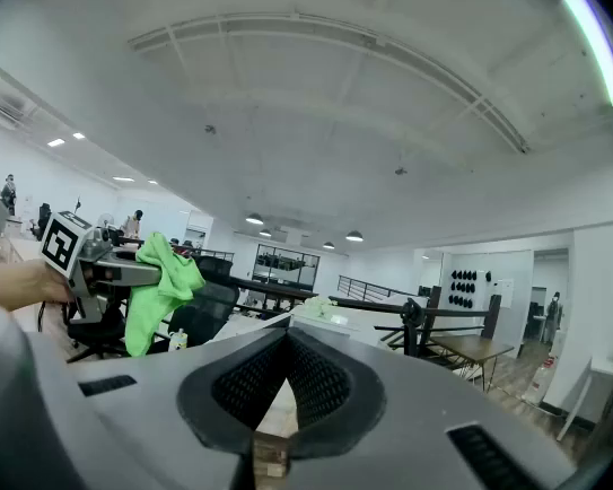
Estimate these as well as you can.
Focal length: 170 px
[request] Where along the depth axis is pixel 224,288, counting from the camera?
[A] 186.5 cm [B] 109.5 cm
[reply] B
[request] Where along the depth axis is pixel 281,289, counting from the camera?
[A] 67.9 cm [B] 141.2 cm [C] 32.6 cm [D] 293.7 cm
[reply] B
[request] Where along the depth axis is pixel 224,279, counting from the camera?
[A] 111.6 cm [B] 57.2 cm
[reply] A
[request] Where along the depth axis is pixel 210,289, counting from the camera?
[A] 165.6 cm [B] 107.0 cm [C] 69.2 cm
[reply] B
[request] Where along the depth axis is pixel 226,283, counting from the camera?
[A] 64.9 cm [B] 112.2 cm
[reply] B
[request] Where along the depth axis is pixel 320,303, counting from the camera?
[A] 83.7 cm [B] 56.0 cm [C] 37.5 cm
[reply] A
